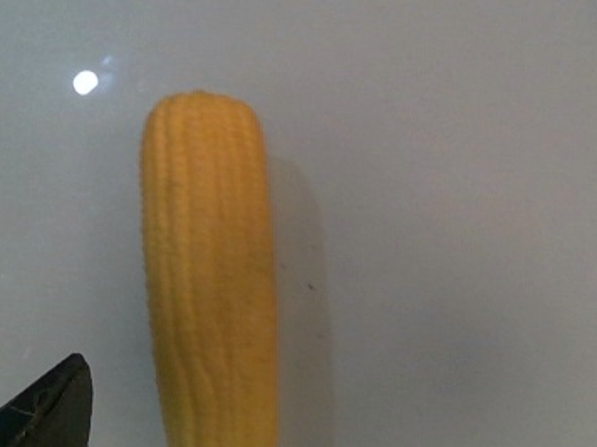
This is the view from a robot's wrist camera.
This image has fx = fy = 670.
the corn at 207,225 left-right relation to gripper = Left
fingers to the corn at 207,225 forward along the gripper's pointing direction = 109 mm
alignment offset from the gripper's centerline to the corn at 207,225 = Left 41 mm / down 34 mm
